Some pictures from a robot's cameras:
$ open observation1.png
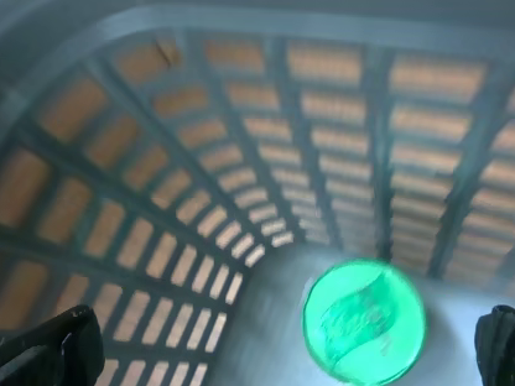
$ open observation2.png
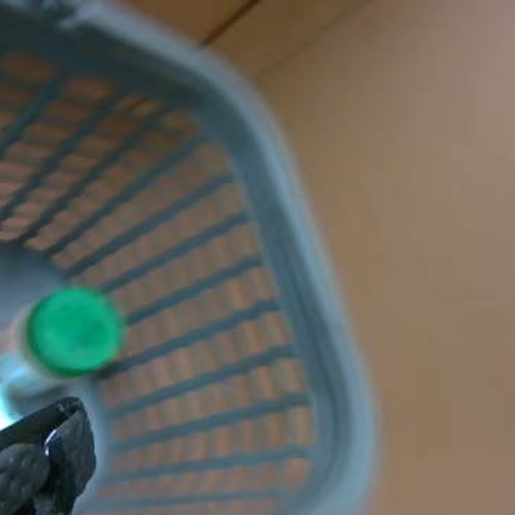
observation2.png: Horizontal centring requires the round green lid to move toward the right.
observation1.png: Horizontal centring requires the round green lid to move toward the left.
